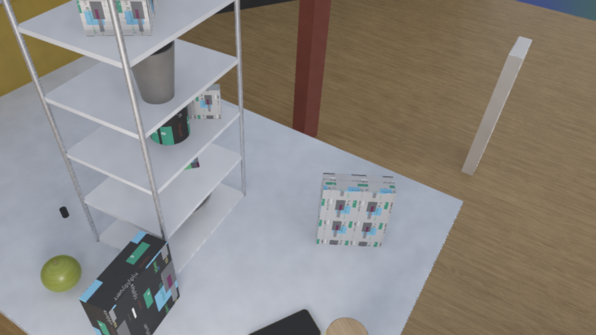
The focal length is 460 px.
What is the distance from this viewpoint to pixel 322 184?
3.543 ft

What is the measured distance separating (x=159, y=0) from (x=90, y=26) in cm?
16.9

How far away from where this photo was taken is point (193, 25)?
80.5cm

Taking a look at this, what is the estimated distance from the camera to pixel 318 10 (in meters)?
2.127

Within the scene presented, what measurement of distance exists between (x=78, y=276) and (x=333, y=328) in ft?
1.891

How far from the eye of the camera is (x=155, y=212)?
40.31 inches

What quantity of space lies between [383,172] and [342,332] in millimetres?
621

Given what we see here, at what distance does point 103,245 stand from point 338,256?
58.1cm

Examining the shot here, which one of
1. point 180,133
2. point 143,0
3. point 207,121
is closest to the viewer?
point 143,0

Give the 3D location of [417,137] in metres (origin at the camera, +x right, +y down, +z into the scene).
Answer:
(0.725, -0.180, 2.794)

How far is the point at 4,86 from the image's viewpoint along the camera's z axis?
155.1 centimetres

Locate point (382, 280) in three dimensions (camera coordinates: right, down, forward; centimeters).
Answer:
(20.3, 27.1, 109.9)

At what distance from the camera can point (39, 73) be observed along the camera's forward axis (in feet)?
5.389

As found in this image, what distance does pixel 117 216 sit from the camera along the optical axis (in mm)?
1011

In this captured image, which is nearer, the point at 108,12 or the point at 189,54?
the point at 108,12

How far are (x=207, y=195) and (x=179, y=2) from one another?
43.3cm

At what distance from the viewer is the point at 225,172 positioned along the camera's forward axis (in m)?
1.129

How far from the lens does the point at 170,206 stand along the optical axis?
1039 millimetres

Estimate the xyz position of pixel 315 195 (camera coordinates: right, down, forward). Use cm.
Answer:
(5.0, 7.8, 129.6)

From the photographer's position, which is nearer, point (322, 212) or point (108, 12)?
point (108, 12)

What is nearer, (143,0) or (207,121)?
(143,0)

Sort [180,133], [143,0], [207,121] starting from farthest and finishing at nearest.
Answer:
1. [207,121]
2. [180,133]
3. [143,0]

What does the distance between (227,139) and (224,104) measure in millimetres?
193
